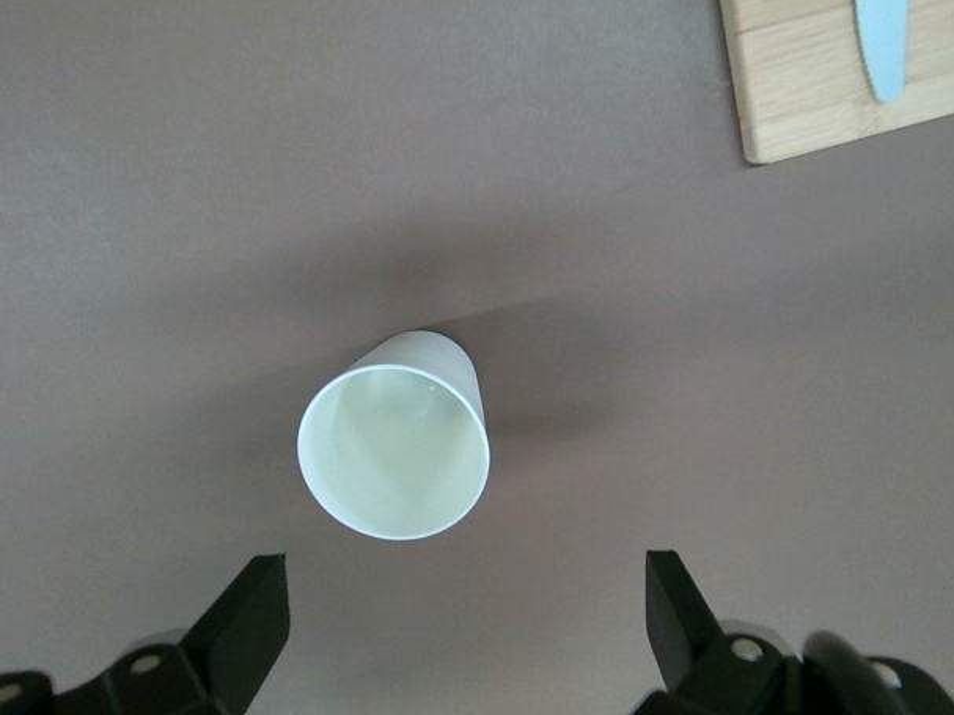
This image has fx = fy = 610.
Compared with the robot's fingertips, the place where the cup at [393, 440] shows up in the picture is higher.
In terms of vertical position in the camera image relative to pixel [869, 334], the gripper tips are further down.
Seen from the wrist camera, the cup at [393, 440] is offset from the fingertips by 4.3 centimetres to the left.
